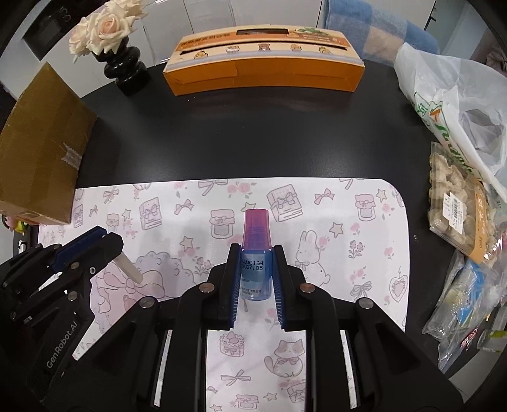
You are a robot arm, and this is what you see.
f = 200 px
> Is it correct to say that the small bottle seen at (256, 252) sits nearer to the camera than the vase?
Yes.
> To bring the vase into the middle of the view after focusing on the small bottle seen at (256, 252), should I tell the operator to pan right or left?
Left.
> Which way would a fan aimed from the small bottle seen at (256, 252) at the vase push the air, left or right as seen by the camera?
Left.
